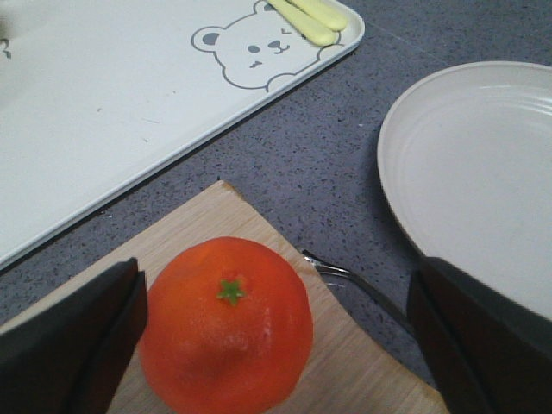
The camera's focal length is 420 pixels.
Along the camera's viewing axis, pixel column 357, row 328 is 202 millimetres out.
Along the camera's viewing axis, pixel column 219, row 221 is 237 millimetres out.
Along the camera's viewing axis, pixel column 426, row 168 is 274 millimetres out.
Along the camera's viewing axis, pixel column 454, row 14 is 385 millimetres out.
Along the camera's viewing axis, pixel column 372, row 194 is 267 millimetres out.
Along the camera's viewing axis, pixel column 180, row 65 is 336 millimetres out.
